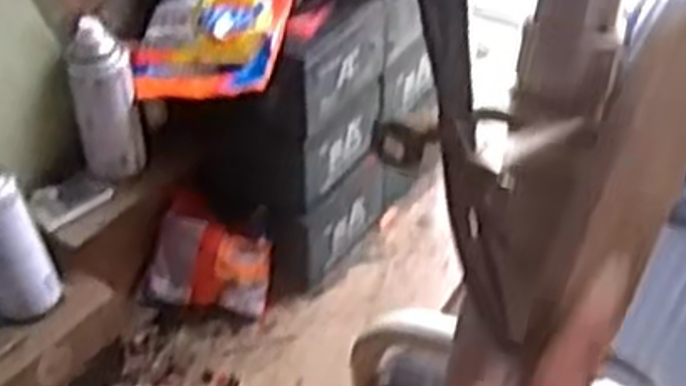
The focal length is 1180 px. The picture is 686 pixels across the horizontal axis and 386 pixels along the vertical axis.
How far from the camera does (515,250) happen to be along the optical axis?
1.554 feet

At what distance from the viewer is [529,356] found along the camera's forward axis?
1.377 ft

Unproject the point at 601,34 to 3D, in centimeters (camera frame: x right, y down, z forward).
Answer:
(10.3, -6.3, 46.3)

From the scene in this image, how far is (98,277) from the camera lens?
46.32 inches

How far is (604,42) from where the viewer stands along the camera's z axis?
46.4 cm

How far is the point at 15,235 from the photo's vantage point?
3.549 ft

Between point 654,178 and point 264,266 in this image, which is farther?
point 264,266

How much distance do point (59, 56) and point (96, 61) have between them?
0.037 m

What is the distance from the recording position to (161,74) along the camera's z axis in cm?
117.0

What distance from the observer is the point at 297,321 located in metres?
1.281

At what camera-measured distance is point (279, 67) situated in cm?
115.3

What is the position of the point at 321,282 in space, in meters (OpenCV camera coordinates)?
(-0.024, 0.100, 1.319)

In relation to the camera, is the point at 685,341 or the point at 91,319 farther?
the point at 91,319

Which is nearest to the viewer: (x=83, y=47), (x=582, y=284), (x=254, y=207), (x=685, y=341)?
(x=582, y=284)

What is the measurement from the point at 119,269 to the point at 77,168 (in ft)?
0.365

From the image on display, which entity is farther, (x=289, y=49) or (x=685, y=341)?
(x=289, y=49)

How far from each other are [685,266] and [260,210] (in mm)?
500

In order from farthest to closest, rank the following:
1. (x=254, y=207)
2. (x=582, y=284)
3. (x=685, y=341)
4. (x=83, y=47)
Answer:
(x=254, y=207)
(x=83, y=47)
(x=685, y=341)
(x=582, y=284)

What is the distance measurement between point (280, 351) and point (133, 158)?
253mm

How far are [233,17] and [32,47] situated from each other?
0.194m

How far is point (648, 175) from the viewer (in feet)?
1.447

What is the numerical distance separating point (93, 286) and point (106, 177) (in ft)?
0.379

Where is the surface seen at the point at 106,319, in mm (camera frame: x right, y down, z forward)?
(-229, 123, 1158)
